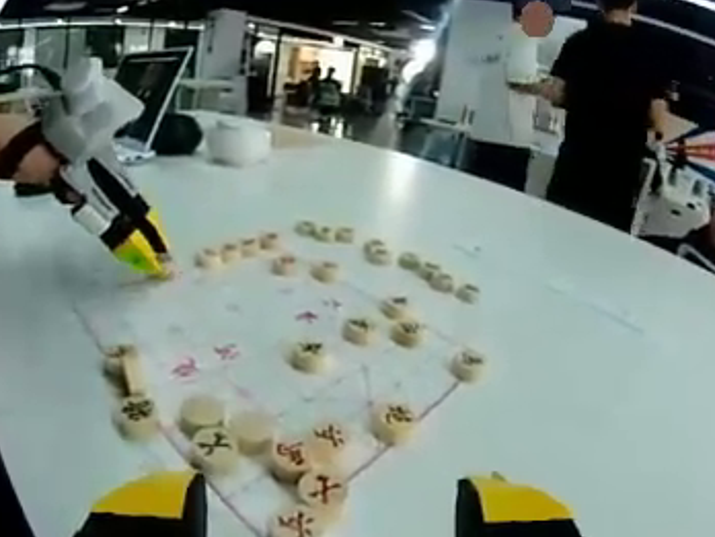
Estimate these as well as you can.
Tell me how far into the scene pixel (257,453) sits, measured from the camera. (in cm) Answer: Estimated at 22.6 cm.
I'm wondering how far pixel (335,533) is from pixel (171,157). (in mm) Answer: It's about 880 mm.
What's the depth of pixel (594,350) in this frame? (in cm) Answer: Roughly 39.5 cm.
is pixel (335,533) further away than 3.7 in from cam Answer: Yes
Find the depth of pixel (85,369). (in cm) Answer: Estimated at 25.6 cm.
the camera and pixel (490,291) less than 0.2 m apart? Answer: No
